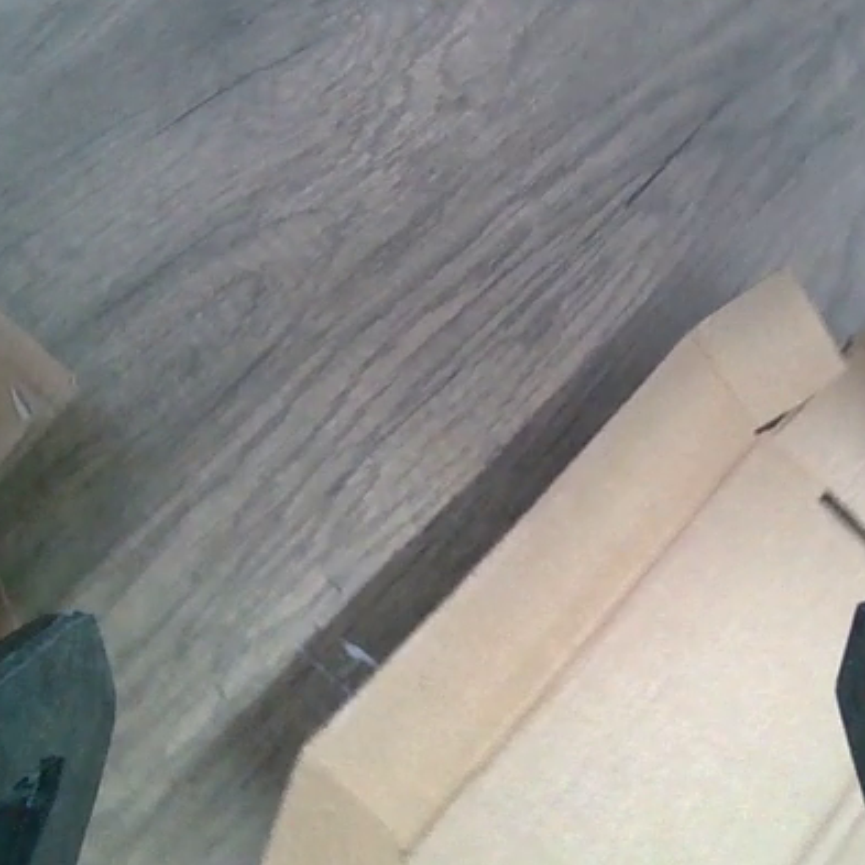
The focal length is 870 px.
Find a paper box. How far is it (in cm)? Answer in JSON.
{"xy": [617, 694], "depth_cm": 27.2}
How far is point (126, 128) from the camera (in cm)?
31.5
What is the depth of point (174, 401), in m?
0.28
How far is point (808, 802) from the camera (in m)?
0.27
